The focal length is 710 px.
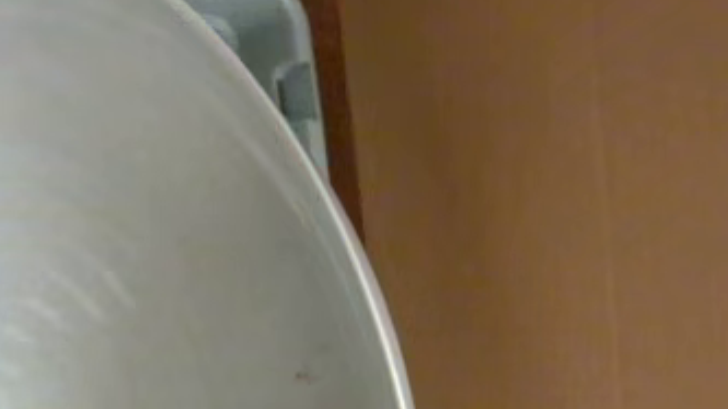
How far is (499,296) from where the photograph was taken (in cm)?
46.0

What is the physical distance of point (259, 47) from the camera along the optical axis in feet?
1.239

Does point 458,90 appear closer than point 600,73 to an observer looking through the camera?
No

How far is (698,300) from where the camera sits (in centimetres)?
37.9

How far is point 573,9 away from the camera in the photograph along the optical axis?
1.381ft

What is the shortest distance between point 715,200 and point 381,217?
0.755 feet

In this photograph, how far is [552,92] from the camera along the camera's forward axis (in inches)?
17.02

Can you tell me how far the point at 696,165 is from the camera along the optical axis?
0.378 metres

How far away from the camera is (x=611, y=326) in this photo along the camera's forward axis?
41.2 centimetres

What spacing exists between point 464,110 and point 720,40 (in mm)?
163

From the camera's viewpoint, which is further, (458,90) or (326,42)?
(326,42)

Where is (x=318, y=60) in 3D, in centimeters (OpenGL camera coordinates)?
(-3.2, 10.2, -51.6)

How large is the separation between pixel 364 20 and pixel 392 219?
146mm

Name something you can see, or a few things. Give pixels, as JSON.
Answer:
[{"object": "pale grey plate", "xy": [3, 291]}]

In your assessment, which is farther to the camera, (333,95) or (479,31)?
(333,95)

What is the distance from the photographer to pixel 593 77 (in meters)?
0.415

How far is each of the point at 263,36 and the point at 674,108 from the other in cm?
22.6

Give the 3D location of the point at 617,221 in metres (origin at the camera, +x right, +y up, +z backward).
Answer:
(0.149, -0.010, -0.408)
